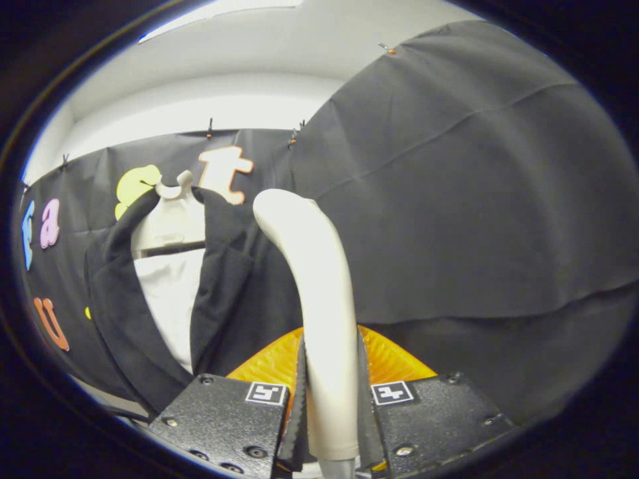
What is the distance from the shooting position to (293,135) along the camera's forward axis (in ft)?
2.473

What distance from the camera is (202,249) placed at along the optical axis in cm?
25.5

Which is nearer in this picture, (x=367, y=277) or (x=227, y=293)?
(x=227, y=293)

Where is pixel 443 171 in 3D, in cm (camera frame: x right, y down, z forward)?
(20.4, -13.1, 29.6)

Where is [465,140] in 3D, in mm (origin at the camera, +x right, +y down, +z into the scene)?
(229, -186, 246)

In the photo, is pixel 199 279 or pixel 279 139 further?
pixel 279 139

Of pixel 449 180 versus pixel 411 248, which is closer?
pixel 449 180

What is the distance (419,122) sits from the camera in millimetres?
307

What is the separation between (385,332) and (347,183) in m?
0.411

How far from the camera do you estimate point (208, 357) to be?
20.8cm

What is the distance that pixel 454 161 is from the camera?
27.6 cm

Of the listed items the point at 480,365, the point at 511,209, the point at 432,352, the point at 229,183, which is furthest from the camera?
the point at 229,183

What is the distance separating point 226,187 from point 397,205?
54.9cm

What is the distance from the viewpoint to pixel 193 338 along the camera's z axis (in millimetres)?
207

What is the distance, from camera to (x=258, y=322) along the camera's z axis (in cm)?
24.6

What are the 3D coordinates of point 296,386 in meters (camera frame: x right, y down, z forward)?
(-0.012, 0.073, 0.071)

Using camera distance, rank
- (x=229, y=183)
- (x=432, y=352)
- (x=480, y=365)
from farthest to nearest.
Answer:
(x=229, y=183), (x=432, y=352), (x=480, y=365)

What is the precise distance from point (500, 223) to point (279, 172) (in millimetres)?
722

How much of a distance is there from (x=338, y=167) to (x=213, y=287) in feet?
1.411

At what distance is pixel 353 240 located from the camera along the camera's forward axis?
1.608 feet

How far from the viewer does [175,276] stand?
9.03 inches

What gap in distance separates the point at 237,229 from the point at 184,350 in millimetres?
212
